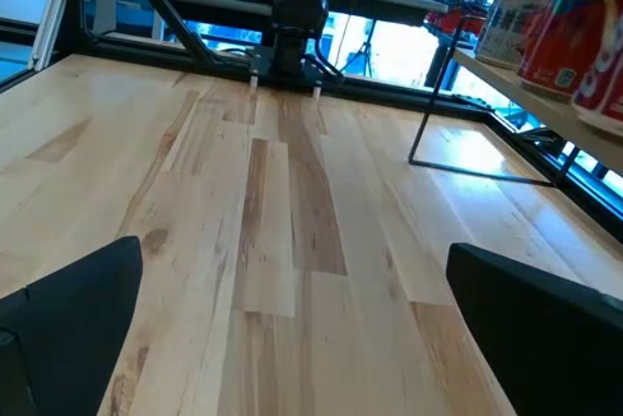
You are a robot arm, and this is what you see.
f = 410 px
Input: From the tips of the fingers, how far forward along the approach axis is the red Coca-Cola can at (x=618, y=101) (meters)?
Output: 0.146 m
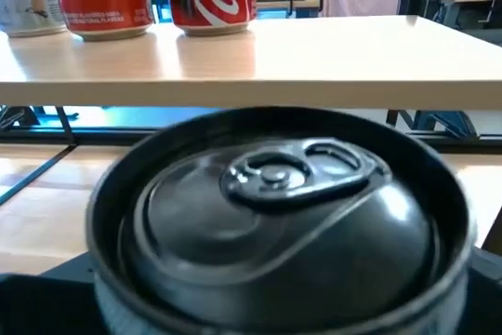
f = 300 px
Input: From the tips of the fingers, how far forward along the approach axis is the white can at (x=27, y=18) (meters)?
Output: 0.189 m
